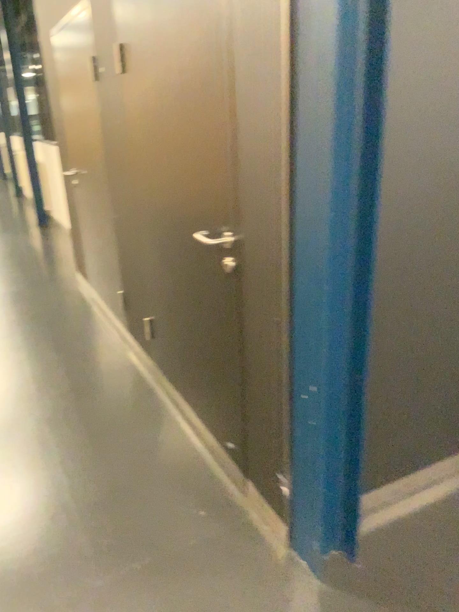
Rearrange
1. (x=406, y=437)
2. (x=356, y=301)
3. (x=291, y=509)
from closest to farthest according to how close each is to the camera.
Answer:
(x=356, y=301) < (x=291, y=509) < (x=406, y=437)

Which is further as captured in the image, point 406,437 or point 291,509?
point 406,437

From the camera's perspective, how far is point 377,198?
1.44m

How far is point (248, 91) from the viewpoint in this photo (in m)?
1.40

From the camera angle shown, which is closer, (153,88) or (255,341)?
(255,341)

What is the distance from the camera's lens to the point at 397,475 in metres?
1.92

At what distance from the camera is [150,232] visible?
8.06 ft

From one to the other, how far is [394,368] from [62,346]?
232 cm

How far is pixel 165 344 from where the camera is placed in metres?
2.59

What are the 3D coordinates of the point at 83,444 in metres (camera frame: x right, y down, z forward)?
(-0.66, 0.66, 2.33)

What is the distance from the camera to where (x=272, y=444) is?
5.58 ft

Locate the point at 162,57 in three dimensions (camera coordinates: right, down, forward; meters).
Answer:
(-0.25, -0.90, 1.91)

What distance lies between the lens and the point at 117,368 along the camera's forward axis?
3037 mm

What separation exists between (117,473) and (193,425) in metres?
0.43

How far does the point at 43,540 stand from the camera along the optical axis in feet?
5.97

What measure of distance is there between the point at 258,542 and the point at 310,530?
0.88 ft

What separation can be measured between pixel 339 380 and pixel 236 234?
56 centimetres

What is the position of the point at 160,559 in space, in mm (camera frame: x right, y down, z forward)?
(-230, 874, 1719)

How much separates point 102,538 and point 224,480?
20.3 inches

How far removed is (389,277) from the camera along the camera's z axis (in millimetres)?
1574

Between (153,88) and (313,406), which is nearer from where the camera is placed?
(313,406)

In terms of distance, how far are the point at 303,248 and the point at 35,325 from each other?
2.91 m

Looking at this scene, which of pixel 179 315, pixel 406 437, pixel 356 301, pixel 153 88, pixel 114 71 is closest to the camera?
pixel 356 301
